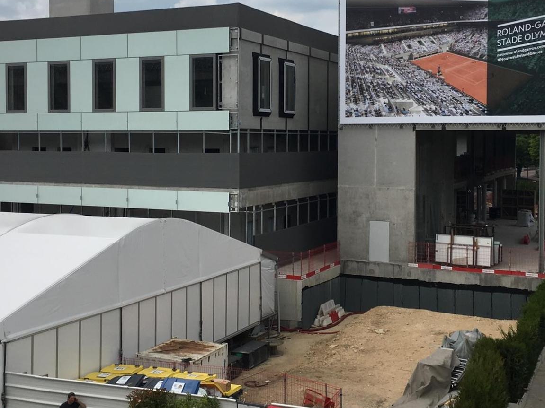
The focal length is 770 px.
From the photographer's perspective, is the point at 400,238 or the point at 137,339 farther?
the point at 400,238

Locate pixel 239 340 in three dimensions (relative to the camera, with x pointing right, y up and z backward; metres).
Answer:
(-1.28, -5.36, -30.26)

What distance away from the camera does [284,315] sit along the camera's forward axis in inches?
1339

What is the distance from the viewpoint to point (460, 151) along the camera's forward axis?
167 ft

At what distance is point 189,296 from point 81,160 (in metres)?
15.5

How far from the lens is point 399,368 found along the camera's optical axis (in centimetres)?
2656

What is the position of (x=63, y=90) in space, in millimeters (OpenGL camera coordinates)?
(-10590, 5754, -39177)

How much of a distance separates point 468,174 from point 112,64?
2626cm

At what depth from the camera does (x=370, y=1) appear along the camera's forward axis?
37.0 m

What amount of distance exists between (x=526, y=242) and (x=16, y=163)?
94.8ft

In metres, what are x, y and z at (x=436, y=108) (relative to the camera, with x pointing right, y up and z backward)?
(7.70, 4.50, -36.04)

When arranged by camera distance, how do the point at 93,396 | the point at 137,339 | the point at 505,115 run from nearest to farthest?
the point at 93,396, the point at 137,339, the point at 505,115

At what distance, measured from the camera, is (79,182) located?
38.5 m

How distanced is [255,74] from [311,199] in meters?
9.20

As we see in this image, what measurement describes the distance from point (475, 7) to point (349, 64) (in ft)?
21.4

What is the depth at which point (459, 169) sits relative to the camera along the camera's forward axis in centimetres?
4972

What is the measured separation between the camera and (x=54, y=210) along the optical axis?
40741mm

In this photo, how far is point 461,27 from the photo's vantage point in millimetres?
34992

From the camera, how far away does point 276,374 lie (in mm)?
26596

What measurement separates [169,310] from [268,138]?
15.8m

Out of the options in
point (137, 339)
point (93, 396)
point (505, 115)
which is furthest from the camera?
point (505, 115)

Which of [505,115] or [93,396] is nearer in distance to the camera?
[93,396]
